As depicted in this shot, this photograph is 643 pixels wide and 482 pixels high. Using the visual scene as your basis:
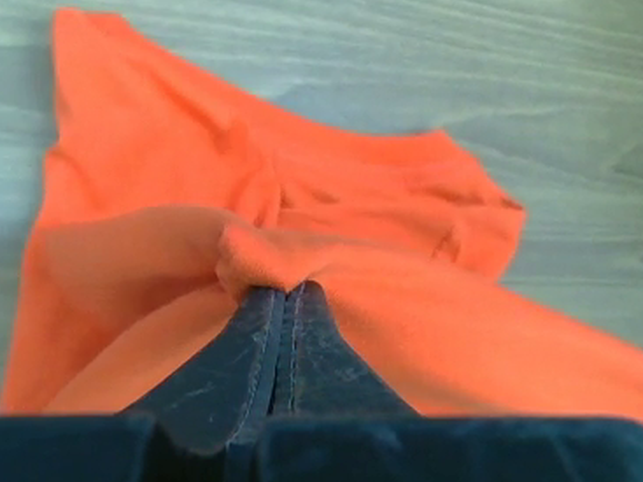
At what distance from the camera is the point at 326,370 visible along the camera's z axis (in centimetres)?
9.3

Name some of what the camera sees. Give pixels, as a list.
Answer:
- cloth (277, 225)

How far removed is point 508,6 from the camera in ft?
1.343

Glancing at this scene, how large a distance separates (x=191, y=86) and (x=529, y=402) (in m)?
0.199

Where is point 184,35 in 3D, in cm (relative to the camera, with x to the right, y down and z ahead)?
(-6.5, -9.8, 32.3)

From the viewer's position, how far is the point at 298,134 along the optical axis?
1.131 ft

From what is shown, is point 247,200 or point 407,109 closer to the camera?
point 247,200

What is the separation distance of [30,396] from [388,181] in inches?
7.76

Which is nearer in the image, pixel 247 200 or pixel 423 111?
pixel 247 200

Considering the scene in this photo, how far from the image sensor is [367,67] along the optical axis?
1.200ft

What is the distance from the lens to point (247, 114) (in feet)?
1.083

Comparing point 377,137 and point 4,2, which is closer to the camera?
point 4,2

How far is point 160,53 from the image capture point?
0.311m

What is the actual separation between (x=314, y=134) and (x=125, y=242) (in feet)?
0.470

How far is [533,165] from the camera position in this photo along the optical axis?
1.362 feet

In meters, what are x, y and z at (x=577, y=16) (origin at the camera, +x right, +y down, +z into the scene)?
(0.164, -0.144, 0.433)

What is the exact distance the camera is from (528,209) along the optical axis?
16.23 inches

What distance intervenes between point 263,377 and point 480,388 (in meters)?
0.120
